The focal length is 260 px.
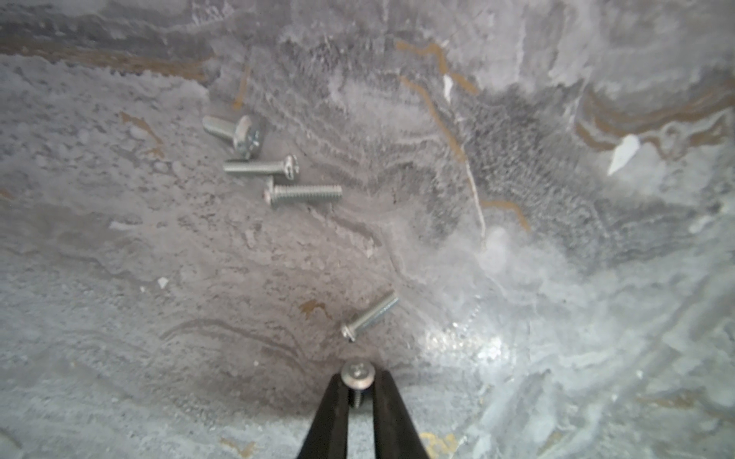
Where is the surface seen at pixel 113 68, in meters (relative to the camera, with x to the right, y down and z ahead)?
(-0.072, -0.045, 0.075)

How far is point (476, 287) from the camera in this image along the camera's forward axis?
0.294ft

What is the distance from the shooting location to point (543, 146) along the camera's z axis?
0.081m

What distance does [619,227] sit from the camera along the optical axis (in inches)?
3.42

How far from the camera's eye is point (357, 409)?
0.318 ft

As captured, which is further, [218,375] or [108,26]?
[218,375]

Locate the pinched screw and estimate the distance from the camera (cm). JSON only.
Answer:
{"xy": [357, 372], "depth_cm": 9.1}

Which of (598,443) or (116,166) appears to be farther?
(598,443)

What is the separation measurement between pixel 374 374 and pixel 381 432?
0.082ft

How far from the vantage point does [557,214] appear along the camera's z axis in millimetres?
85

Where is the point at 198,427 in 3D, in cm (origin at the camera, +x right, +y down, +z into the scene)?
(-6.1, 6.8, 9.7)

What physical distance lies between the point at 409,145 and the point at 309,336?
69 mm

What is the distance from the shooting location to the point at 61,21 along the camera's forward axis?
72 mm

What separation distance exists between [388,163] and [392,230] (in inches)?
0.79

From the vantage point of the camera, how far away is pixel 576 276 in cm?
9.0

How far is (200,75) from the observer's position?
0.248ft

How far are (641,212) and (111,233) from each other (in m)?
0.174
